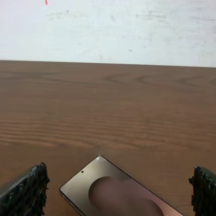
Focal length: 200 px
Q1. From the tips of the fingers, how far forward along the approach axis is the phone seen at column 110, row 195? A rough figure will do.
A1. I'd say 4 in.

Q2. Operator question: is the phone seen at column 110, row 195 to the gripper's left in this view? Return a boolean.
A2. true

